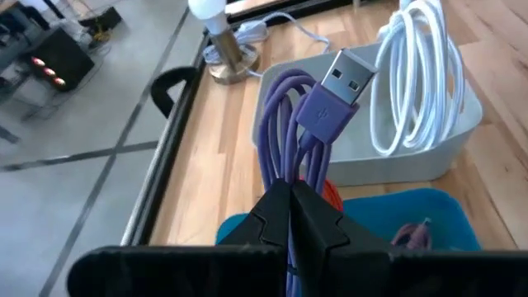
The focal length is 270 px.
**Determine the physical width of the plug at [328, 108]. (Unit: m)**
0.017 meters

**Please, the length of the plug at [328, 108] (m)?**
0.031 meters

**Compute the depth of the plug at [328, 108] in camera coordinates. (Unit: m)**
0.097 meters

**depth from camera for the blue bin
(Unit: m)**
0.213 meters

